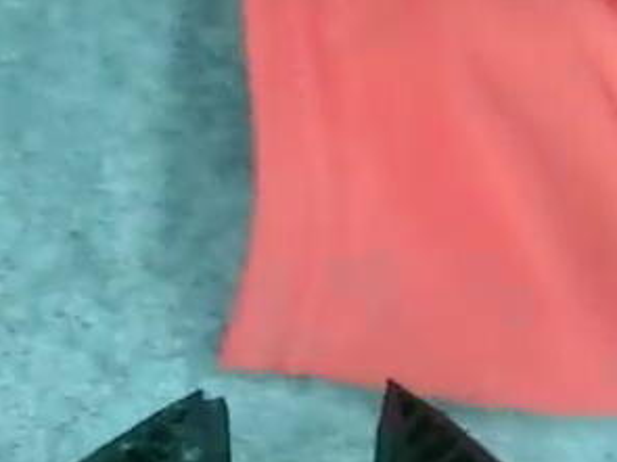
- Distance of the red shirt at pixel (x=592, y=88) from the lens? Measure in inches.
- 7.9 inches
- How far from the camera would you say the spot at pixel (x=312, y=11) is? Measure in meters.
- 0.187 meters
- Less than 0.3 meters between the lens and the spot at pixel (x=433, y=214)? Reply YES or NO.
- YES
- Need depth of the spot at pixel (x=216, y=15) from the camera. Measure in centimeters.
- 18.2 centimeters
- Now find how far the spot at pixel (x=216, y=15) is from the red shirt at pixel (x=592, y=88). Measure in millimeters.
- 79 millimeters
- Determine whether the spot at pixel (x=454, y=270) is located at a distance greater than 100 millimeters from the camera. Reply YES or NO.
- YES
